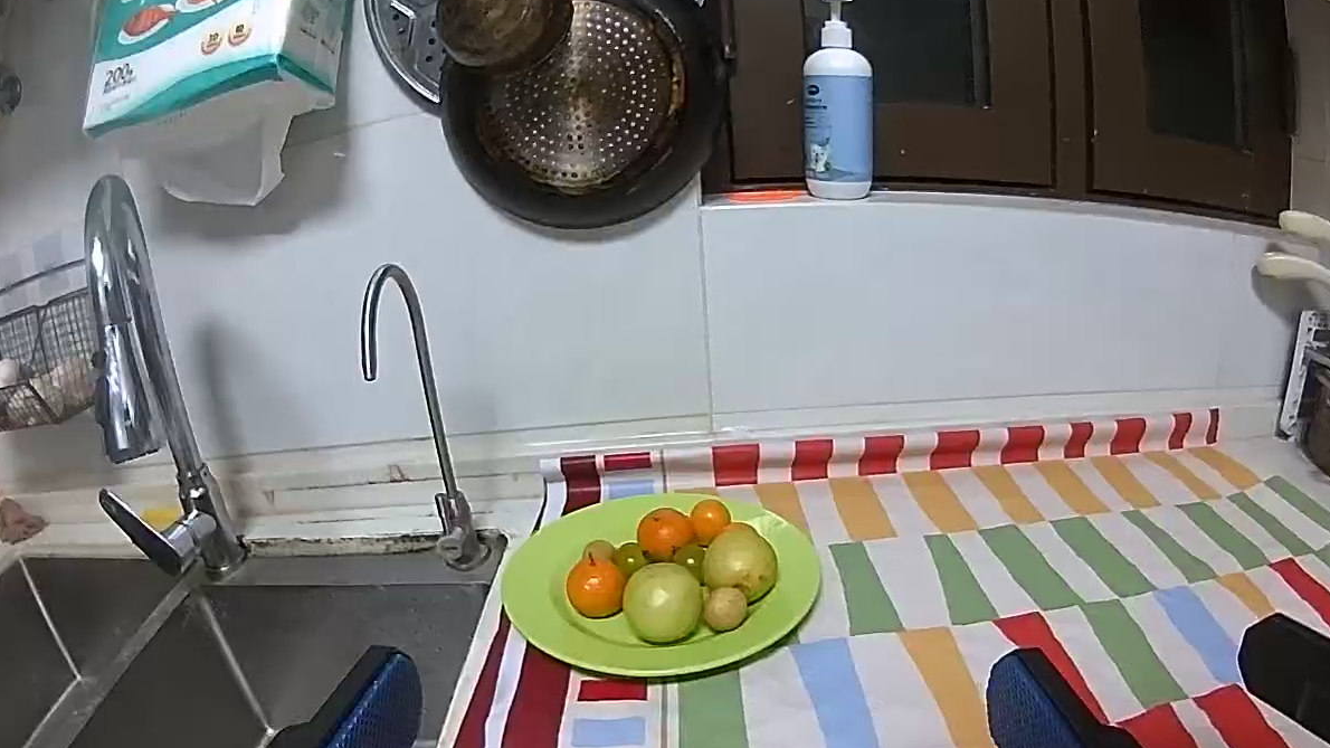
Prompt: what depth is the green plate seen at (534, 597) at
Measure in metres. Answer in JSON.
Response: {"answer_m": 0.443}

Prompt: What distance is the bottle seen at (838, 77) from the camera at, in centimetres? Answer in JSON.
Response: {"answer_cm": 49.7}

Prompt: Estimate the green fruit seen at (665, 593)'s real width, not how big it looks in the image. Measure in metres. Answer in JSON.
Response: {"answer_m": 0.047}

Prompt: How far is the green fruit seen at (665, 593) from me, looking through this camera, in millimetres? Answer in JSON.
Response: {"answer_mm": 401}

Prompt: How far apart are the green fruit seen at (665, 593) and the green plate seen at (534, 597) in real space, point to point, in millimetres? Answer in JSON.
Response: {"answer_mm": 100}

